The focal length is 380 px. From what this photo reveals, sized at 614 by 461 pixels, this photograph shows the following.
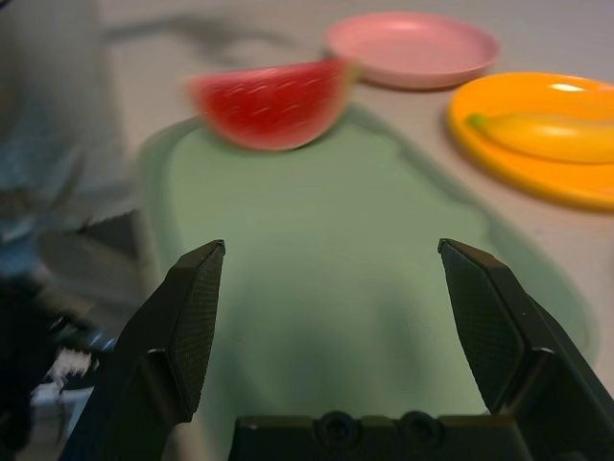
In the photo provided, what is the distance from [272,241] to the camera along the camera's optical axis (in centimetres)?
23.7

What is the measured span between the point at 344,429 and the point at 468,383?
0.137 metres

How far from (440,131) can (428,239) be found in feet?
0.431

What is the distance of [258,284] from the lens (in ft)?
0.708

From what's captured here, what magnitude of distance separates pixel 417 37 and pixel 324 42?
0.374 feet

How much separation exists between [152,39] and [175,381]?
0.531 meters

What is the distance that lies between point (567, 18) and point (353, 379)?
58.3 cm

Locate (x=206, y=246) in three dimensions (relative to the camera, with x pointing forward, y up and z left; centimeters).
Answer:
(12.1, -0.5, 3.1)

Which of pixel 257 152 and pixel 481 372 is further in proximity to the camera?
pixel 257 152

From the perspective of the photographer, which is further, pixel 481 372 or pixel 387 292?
pixel 387 292

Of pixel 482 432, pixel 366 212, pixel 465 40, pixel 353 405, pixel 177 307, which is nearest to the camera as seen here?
pixel 482 432

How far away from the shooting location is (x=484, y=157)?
28.1 cm

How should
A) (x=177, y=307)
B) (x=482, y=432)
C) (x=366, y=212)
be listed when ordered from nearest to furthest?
(x=482, y=432), (x=177, y=307), (x=366, y=212)

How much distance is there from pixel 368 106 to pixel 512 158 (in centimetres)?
13.6

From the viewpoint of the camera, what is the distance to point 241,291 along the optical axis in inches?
8.39

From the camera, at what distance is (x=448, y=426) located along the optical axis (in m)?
0.062

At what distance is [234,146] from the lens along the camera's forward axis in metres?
0.309

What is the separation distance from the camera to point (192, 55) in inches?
17.95

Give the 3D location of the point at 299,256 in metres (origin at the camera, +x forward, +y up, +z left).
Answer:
(0.229, -0.016, 0.001)

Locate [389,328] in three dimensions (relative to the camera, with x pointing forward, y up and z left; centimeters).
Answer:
(19.5, -5.1, -4.5)

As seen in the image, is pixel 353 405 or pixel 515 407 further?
pixel 353 405

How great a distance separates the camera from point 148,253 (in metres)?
0.242

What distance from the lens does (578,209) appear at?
0.253 metres
